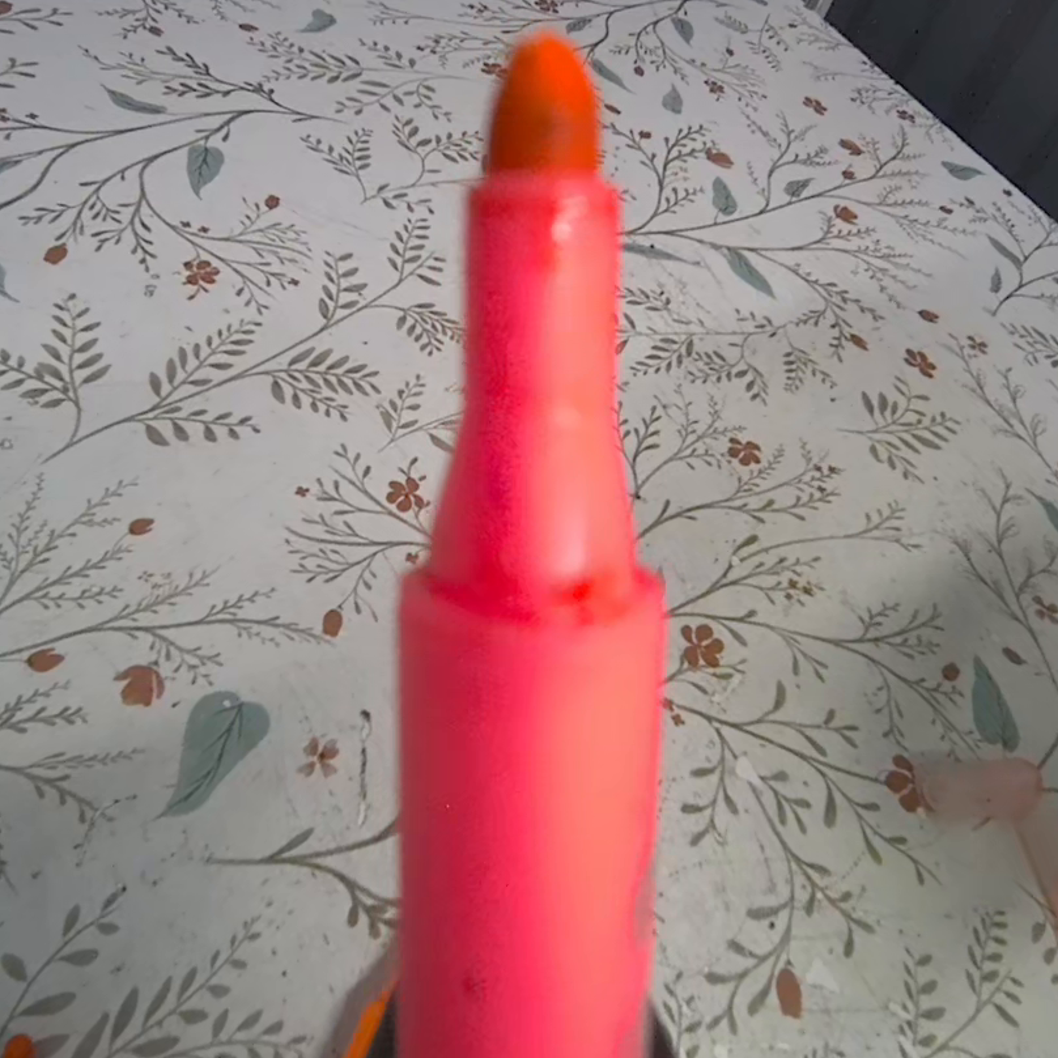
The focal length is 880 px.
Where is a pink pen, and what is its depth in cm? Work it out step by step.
Location: (525, 859)
Opposite edges: (399, 652), (667, 652)
Span in pixels = 667 - 399 = 268 px
Real span ≈ 1.7 cm
Distance = focal length * real span / span in pixels = 880 * 1.7 / 268 = 5.6 cm
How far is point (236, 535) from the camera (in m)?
0.263
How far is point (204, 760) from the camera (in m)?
0.223
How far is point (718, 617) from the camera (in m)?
0.293
